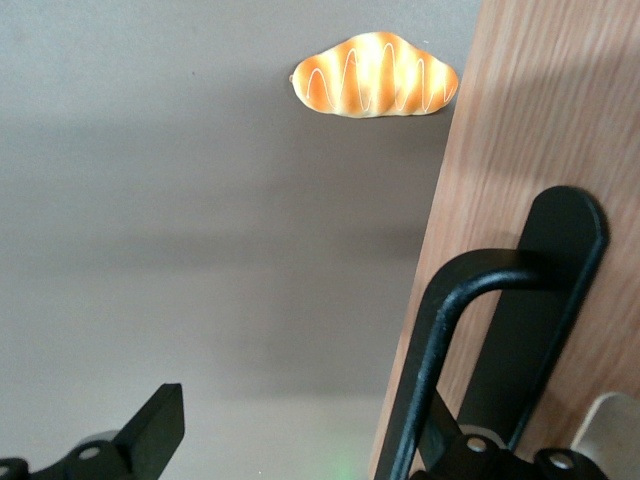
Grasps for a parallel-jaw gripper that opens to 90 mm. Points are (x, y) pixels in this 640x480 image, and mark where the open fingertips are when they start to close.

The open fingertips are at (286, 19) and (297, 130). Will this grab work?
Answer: No

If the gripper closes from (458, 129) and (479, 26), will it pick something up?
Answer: No

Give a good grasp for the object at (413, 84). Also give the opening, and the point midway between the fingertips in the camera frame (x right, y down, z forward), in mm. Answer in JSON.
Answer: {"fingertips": [[374, 128], [377, 17]], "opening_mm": 83, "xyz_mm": [43, -139, 316]}

